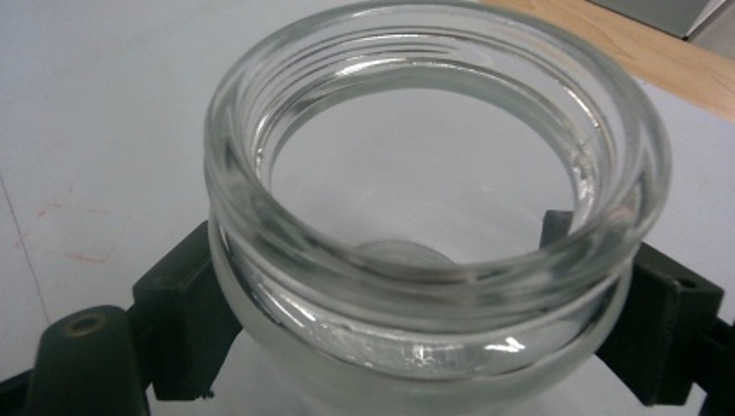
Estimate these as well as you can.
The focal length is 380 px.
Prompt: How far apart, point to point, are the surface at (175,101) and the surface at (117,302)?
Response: 11.6 centimeters or so.

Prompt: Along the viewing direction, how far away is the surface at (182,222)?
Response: Approximately 16.2 centimeters.

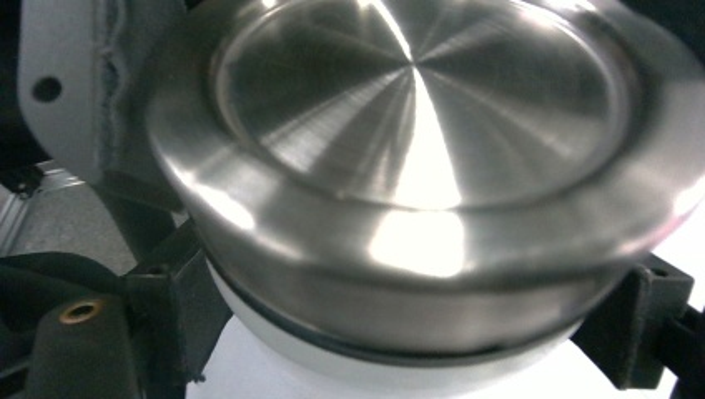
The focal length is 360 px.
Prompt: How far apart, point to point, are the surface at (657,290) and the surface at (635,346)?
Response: 1.3 centimeters or so.

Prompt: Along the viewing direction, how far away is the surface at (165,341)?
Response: Approximately 6.9 centimeters.

